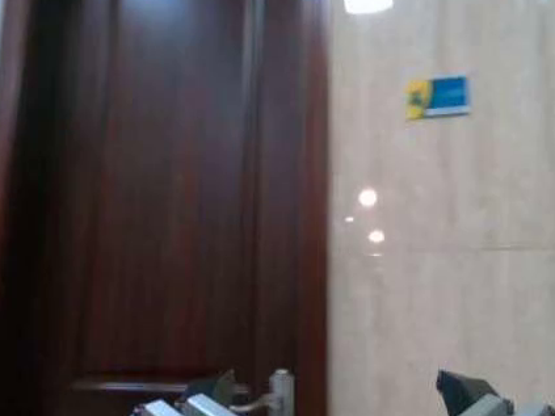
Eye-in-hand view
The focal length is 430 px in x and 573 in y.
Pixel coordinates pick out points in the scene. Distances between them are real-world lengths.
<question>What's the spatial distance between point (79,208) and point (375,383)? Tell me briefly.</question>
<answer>Going straight from point (79,208) to point (375,383) covers 31.6 inches.</answer>
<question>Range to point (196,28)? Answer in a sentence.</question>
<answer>Relative to the camera, point (196,28) sits at a depth of 45.4 inches.</answer>
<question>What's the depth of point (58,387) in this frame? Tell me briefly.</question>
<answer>The distance between the lens and point (58,387) is 41.0 inches.</answer>
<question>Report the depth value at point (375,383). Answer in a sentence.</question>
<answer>From the viewpoint of this photo, point (375,383) is 30.5 inches away.</answer>
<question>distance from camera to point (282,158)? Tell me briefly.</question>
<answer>Point (282,158) is at a depth of 40.2 inches.</answer>
